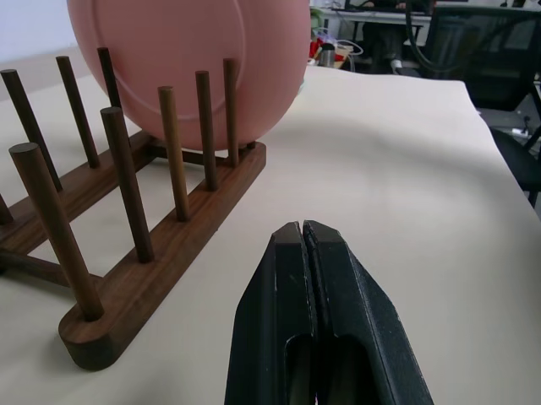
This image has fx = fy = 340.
Input: what's the gap in depth from the spot at (x=375, y=332) to the spot at (x=111, y=72)
Output: My estimate is 191 mm.
Input: How far from the camera would you say the spot at (x=72, y=339) is?
Output: The camera is 135 mm from the spot at (x=72, y=339).
Input: how far behind the spot at (x=527, y=261), depth-wise, is the spot at (x=442, y=144)?
Output: It's 144 mm deeper.
Input: Is the spot at (x=218, y=251) more than 97 mm from where the picture was taken? Yes or no?
Output: yes
Input: How far from the camera would you say the spot at (x=319, y=326) is?
Output: 62 mm from the camera.
Input: Give the 3D distance separating the spot at (x=375, y=332) and the spot at (x=72, y=339).
Output: Estimated: 128 mm.
Input: Estimate the true distance between the spot at (x=218, y=251) and the spot at (x=527, y=261).
Output: Close to 195 mm.
Input: The spot at (x=111, y=72) to the spot at (x=442, y=144), how far?
Output: My estimate is 322 mm.
